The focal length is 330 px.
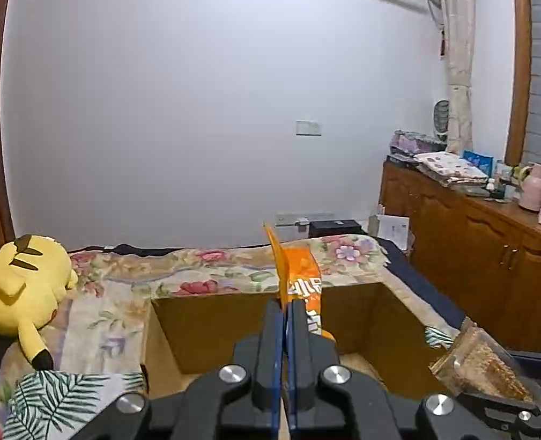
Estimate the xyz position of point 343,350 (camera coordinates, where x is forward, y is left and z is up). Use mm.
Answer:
(448, -105, -191)

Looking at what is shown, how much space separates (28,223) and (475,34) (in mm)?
3190

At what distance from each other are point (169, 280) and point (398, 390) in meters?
0.909

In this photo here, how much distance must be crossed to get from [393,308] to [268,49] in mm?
1780

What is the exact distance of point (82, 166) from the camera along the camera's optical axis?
5.650 feet

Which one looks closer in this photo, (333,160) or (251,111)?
(251,111)

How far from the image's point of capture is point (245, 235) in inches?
85.75

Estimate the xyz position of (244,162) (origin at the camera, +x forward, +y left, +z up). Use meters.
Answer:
(1.994, 0.159, 0.352)

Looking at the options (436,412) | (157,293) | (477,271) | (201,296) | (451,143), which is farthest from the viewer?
(451,143)

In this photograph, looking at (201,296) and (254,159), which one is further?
(254,159)

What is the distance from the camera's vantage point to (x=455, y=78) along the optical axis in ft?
5.646

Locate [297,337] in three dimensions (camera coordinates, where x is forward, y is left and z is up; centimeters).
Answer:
(9.6, -0.8, -3.6)

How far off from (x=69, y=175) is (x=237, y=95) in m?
1.120

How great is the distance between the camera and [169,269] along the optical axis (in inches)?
46.44

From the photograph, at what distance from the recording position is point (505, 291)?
123.6 centimetres

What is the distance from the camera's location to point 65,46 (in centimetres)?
143.3

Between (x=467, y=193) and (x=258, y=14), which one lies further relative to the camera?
(x=258, y=14)

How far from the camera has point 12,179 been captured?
5.248ft

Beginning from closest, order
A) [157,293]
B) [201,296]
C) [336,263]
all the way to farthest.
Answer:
1. [201,296]
2. [157,293]
3. [336,263]

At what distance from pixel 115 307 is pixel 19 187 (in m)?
1.404

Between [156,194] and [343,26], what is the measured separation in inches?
62.30

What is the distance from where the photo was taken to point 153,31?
1.556 m

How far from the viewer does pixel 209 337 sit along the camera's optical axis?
388 millimetres
